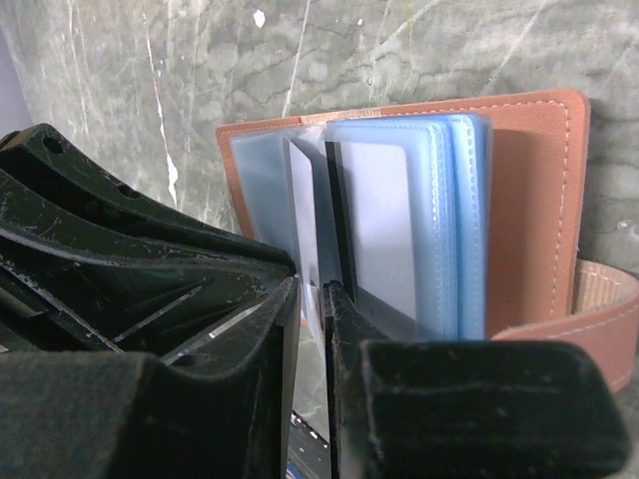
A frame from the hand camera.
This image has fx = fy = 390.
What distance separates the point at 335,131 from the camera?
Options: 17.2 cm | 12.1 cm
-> 12.1 cm
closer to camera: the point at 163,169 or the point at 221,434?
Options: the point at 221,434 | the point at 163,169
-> the point at 221,434
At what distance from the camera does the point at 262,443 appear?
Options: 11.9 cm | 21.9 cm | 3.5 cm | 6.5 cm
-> 6.5 cm
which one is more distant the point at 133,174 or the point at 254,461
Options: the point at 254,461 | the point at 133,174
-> the point at 133,174
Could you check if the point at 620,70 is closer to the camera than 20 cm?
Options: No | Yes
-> Yes
